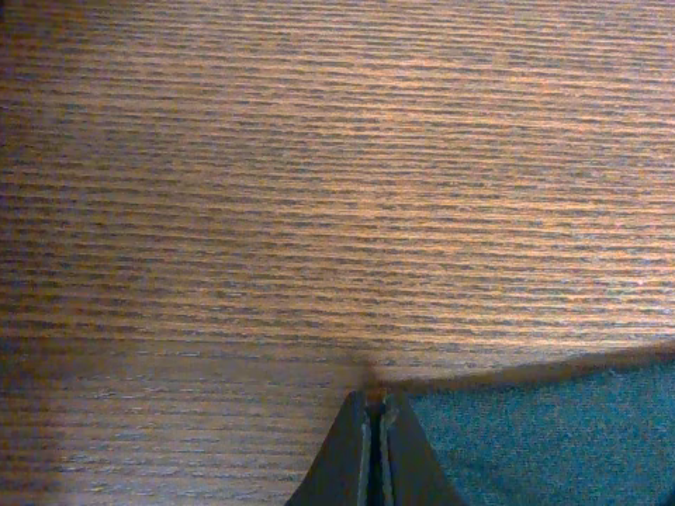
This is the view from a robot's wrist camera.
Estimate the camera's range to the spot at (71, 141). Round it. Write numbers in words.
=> Eleven centimetres
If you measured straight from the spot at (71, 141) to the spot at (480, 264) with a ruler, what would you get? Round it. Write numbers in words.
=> Ten centimetres
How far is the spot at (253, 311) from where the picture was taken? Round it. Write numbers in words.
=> Eleven centimetres
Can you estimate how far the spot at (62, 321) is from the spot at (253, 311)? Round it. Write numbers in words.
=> Four centimetres
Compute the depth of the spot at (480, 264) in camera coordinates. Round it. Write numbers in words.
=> Ten centimetres
